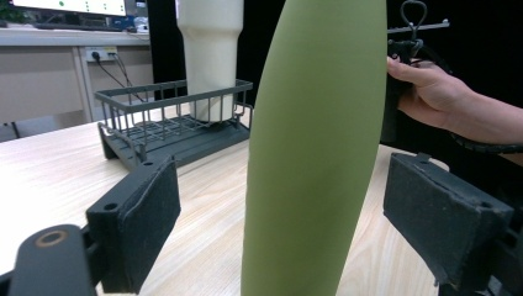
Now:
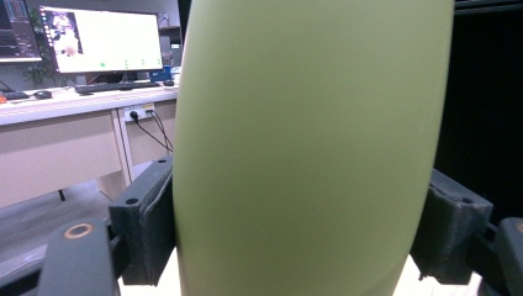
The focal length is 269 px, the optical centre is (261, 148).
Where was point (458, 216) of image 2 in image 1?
on the gripper
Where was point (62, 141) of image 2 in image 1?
[20, 72]
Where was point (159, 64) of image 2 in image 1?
[122, 11]
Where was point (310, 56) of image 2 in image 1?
out of view
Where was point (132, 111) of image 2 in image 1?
[94, 52]
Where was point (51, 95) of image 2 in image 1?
[6, 24]
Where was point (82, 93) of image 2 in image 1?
[40, 28]
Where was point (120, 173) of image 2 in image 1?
[81, 112]
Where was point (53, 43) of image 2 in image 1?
out of view
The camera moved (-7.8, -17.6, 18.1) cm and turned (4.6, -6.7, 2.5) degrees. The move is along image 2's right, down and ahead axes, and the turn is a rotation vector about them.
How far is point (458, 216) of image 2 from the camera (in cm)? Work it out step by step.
In image 1: it moves with the camera, so can't triangulate
Estimated depth ≈ 6.7 cm
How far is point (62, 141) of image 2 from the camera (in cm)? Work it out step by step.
In image 1: (20, 72)
Lens distortion: small
Without the rotation = (20, 72) rotated by (-4.6, 6.7, -2.5) degrees = (73, 109)
Shift in y = 109 − 141 = -32 px
Pixels from centre = 109 − 148 = -39 px
Depth = (focal length × move down − pixels from centre × move ahead) / shift = (269 × (-17.6) − (-39) × 18.1) / (-32) = (-4734.4 − (-705.9)) / (-32) = -4028.5 / (-32) = 125.9 cm
